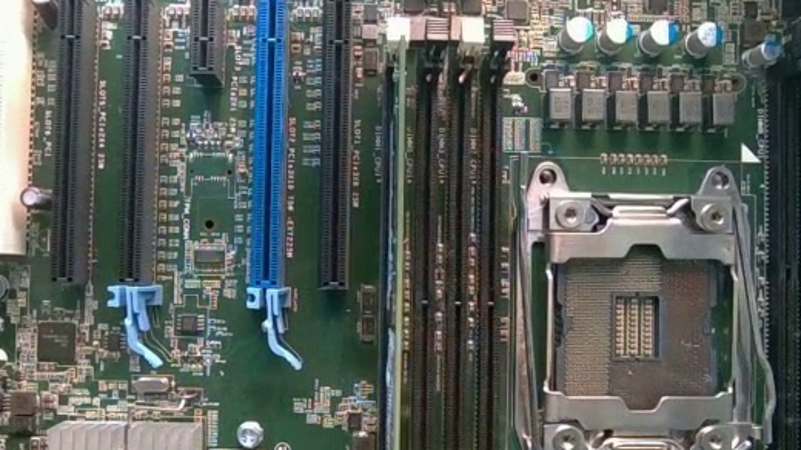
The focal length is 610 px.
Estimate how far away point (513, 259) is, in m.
0.19
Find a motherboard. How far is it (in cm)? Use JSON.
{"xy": [310, 194], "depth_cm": 19.3}
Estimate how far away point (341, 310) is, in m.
0.19
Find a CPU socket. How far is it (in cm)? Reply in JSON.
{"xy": [635, 292], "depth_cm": 19.1}
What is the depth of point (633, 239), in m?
0.19
